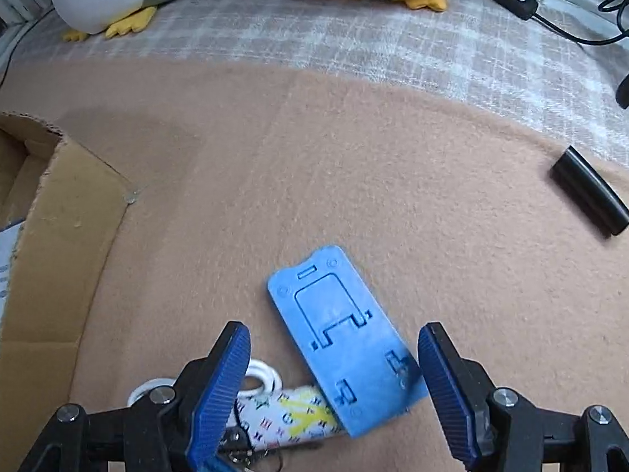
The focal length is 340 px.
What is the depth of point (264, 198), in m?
0.17
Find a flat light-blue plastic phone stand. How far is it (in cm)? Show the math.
Location: (345, 347)
Endpoints: (305, 362), (386, 315)
Size in the image = √((386 - 305)² + (362 - 315)²) = 94 px
Real size ≈ 3.7 cm
Depth = focal length · real size / size in the image = 340 · 3.7 / 94 = 13.4 cm
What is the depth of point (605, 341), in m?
0.13
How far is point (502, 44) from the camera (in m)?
0.18
